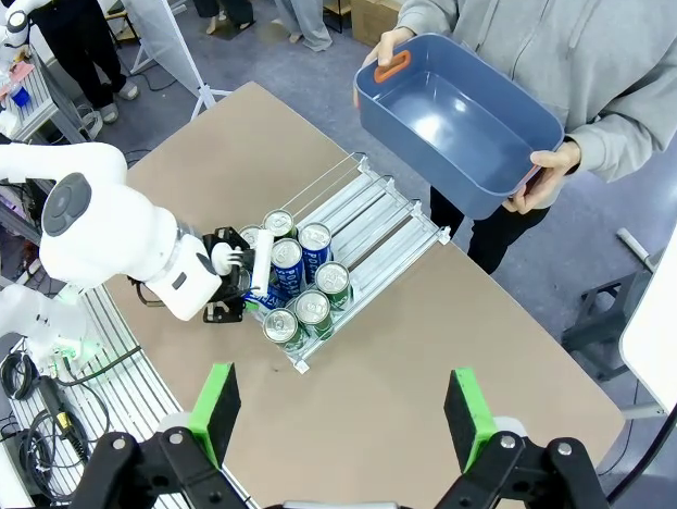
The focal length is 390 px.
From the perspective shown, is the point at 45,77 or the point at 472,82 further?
the point at 45,77

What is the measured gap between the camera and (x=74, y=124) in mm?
1836

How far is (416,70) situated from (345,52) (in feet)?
6.007

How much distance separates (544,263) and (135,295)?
164.2cm

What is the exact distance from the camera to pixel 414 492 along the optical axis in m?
0.567

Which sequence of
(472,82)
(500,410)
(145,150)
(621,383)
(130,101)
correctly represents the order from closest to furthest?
(472,82)
(500,410)
(621,383)
(145,150)
(130,101)

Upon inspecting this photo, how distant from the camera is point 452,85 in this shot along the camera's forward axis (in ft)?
1.982

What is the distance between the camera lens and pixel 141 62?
2323mm

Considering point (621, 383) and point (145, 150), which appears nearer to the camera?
point (621, 383)

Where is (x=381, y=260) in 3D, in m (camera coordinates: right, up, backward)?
(0.081, -0.011, -0.730)

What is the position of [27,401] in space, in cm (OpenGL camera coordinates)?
(-86.3, -40.0, -78.0)

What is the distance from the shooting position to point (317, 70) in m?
2.142

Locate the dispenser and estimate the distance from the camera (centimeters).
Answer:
[370, 219], 76.6 centimeters

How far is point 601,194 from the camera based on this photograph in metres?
1.748

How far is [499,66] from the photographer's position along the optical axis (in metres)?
0.550

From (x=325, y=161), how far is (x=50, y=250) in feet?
2.002

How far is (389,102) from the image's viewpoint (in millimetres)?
619

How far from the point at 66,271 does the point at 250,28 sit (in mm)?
2612
